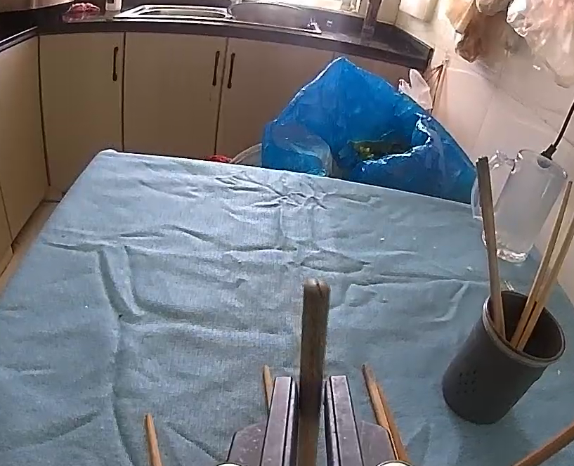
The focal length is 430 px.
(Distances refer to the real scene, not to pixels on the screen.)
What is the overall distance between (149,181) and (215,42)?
1.008 m

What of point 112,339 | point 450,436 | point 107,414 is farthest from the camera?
point 112,339

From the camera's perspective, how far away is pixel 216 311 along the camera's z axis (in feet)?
1.328

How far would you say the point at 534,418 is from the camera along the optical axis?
348mm

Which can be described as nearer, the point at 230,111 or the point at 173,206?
the point at 173,206

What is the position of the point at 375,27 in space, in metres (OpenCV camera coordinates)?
(0.385, -0.939, 1.775)

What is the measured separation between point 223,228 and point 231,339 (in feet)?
0.564

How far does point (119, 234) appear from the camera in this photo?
473mm

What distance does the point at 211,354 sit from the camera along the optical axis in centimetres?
36.0

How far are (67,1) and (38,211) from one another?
0.876 metres

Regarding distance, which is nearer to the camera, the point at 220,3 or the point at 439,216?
the point at 439,216

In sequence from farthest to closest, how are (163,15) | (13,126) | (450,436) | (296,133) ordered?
(163,15) > (13,126) > (296,133) > (450,436)

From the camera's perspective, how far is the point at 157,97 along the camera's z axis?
1490 mm

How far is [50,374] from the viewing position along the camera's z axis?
30.8 centimetres

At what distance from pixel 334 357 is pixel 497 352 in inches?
5.88

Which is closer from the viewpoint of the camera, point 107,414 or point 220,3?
point 107,414

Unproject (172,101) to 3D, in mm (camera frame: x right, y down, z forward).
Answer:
(-421, -488, 1503)

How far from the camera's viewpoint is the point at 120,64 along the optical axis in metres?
1.403

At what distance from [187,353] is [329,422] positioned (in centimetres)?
28.5

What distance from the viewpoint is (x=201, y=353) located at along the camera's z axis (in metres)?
0.360

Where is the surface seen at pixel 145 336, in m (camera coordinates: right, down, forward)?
(-0.128, 0.090, 0.364)

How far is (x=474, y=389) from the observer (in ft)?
1.073

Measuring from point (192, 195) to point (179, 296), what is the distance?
0.189 metres
